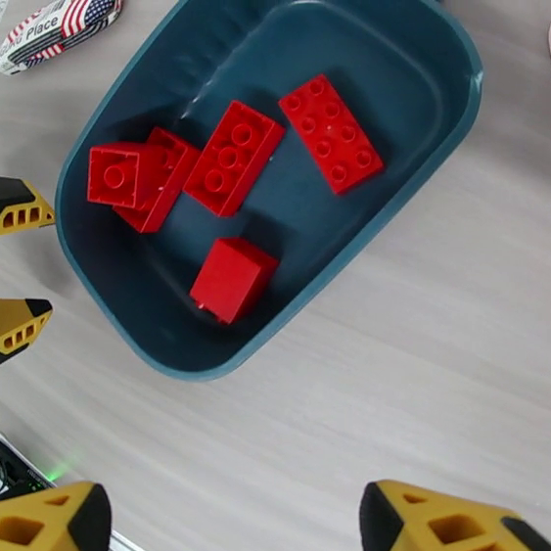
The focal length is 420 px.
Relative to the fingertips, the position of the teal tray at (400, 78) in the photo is higher.
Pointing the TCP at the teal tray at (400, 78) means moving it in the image up.
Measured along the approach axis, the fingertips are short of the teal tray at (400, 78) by 175 mm.
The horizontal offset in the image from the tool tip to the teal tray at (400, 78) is 89 mm to the right.
